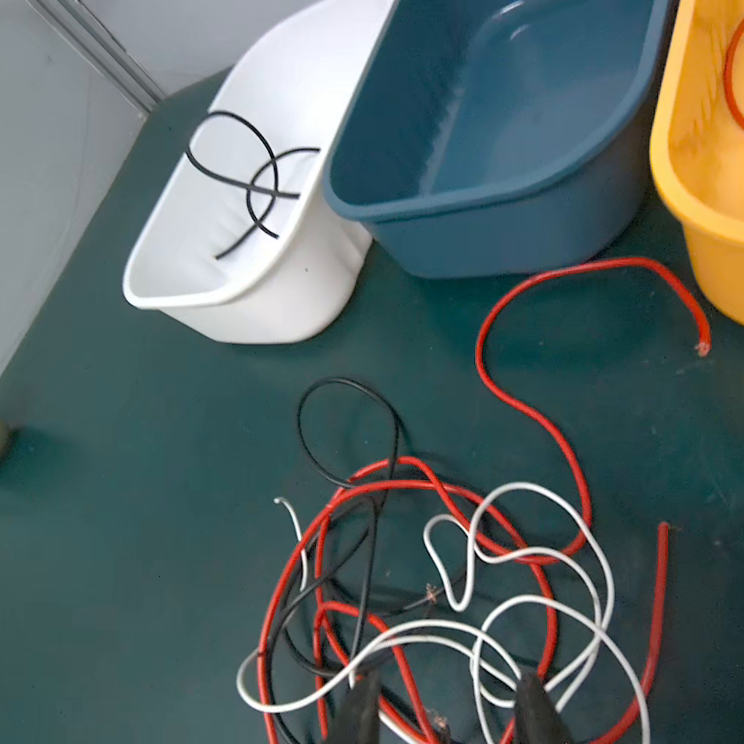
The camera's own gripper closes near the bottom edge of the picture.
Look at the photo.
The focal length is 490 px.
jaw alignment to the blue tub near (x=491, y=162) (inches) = right 1.3, then up 3.3
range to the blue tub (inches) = 11.8
